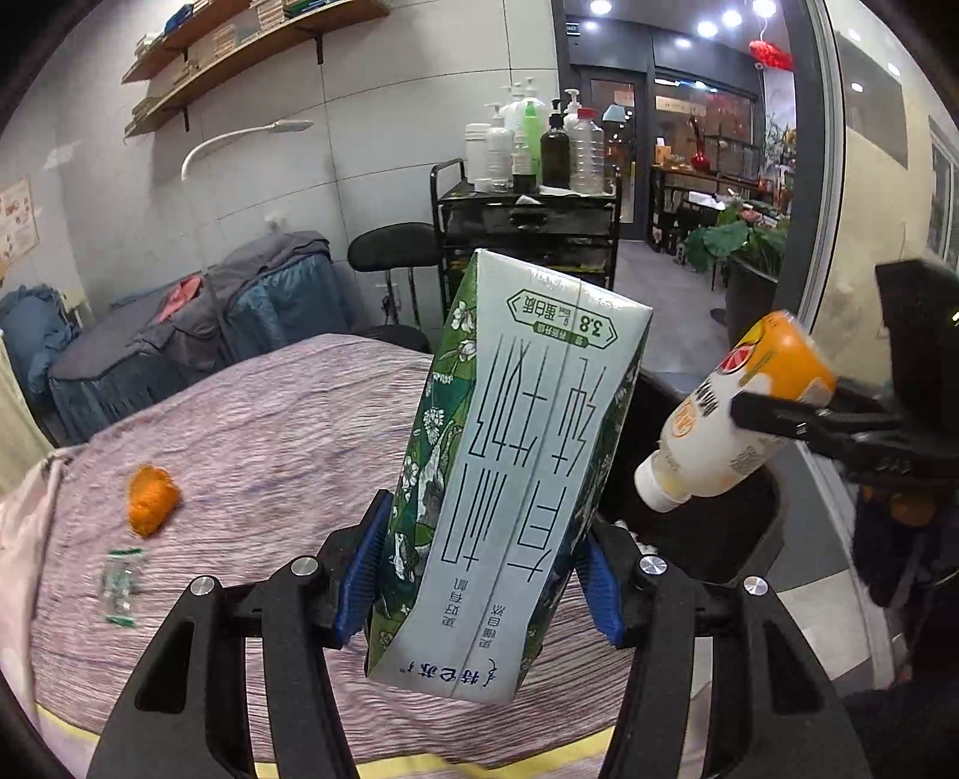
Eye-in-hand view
Operator: Width of the green-and-white carton please.
Robot: 4.5 cm
Operator: Any idea how far the green-and-white carton seen at column 510, row 455 is from the striped table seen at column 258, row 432?
Robot: 31.0 cm
Operator: How far from the camera would you say the striped table is?
Robot: 29.9 cm
